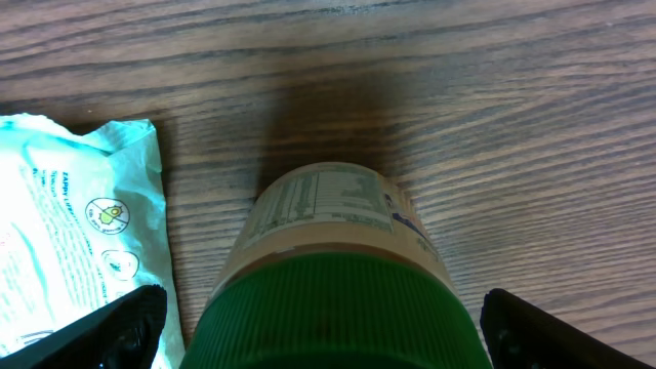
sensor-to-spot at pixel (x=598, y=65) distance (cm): 11.1
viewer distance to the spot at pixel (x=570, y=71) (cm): 11.2
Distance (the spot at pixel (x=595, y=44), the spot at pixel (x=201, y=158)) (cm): 14.1
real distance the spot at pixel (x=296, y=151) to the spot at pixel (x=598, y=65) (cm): 10.7
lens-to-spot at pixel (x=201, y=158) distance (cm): 12.5
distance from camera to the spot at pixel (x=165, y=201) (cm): 13.1
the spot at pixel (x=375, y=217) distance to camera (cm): 8.1
